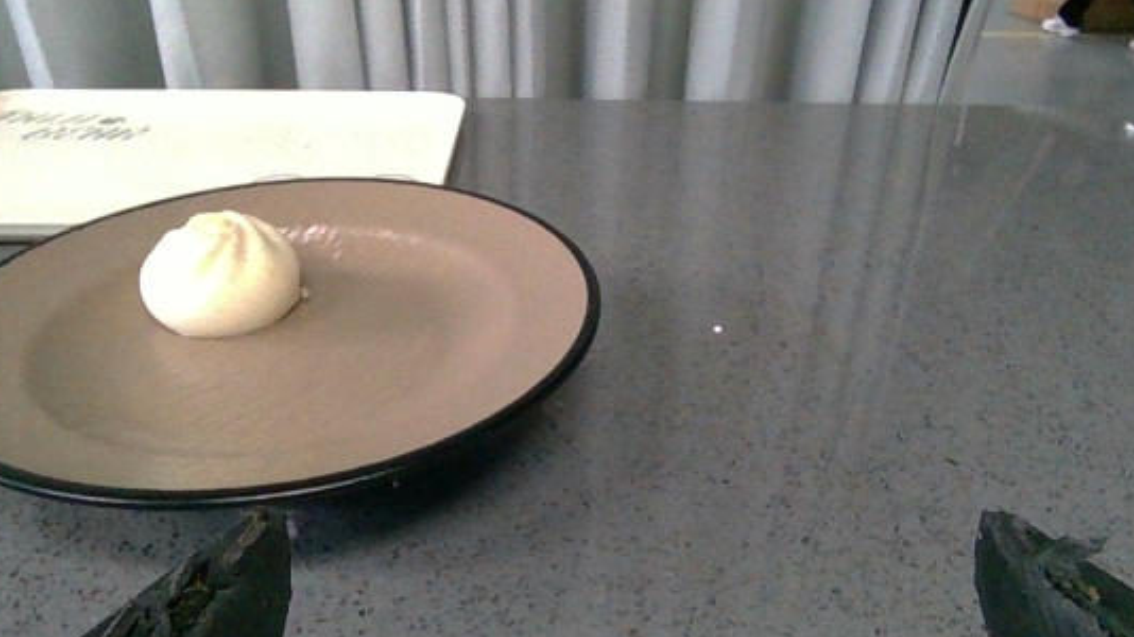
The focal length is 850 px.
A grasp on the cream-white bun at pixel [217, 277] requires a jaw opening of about 5.7cm.
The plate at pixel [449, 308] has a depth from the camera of 33.4cm.
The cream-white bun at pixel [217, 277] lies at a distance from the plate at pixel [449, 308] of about 8.6cm.
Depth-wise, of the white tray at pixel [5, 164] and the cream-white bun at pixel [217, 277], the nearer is the cream-white bun.
